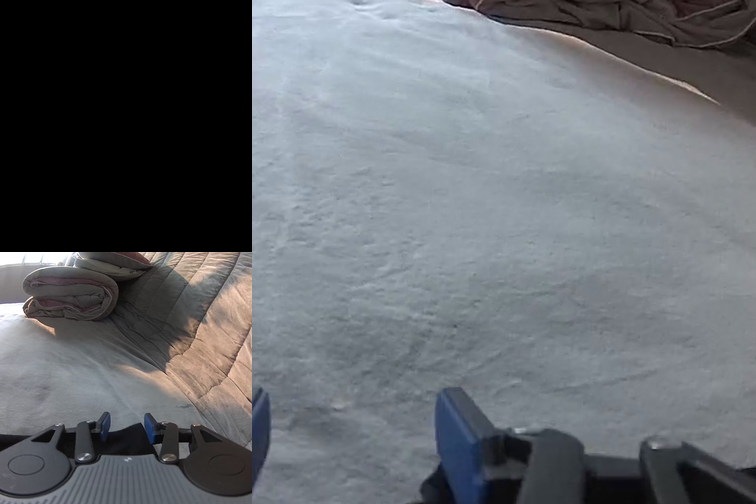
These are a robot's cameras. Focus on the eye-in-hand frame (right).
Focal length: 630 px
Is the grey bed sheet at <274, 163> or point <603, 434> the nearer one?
Point <603, 434>
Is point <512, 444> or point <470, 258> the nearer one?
Point <512, 444>
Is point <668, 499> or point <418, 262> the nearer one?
Point <668, 499>
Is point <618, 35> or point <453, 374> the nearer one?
Point <453, 374>
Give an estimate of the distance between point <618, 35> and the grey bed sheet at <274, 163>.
596 mm
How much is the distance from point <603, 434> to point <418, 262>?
114 mm
